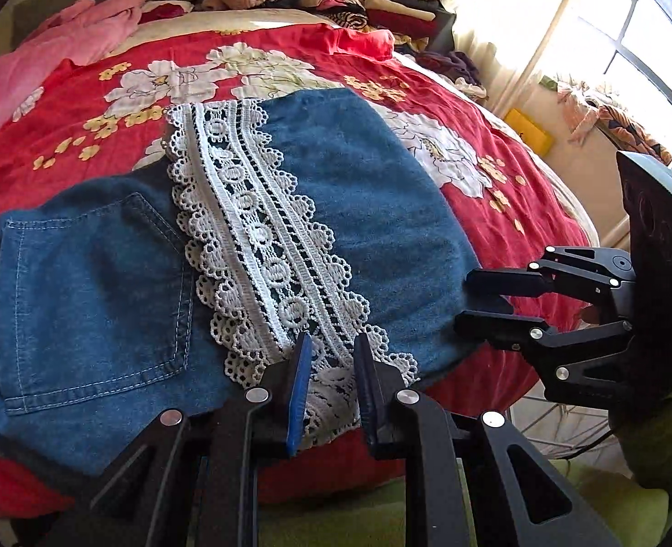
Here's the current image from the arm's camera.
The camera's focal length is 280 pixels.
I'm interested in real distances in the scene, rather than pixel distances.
The estimated distance from pixel [208, 234] to pixel [176, 270] is 2.3 cm.
The estimated distance from pixel [225, 375] to pixel [518, 303] is 20.7 cm.
The estimated distance from pixel [412, 113] to pixel [496, 353] is 28.4 cm.
Pixel [518, 303] appears at a camera distance of 18.7 cm.
The scene depth at pixel [176, 270] is 11.7 cm.
Pixel [496, 353] is at a depth of 16.7 cm.
The depth of pixel [412, 113] is 29.8 cm.
